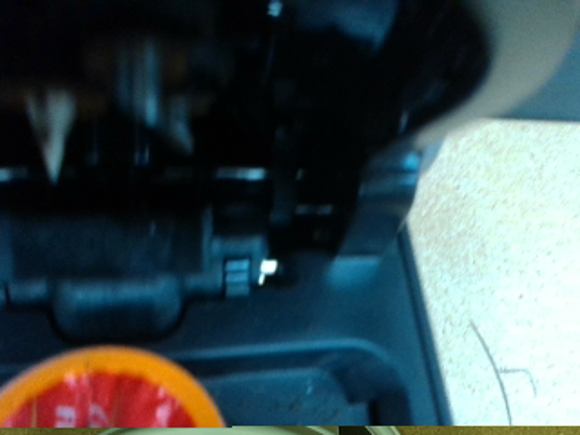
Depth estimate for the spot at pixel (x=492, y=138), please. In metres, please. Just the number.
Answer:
0.509
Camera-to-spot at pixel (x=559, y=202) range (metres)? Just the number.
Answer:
0.484
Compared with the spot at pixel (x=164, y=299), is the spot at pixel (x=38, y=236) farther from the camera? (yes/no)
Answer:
No
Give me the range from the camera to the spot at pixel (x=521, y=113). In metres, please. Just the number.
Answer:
0.517
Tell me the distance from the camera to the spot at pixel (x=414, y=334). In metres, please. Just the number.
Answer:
0.109
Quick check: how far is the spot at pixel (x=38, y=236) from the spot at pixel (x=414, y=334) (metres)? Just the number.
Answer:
0.070
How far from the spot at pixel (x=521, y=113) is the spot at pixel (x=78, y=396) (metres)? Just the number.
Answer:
0.512
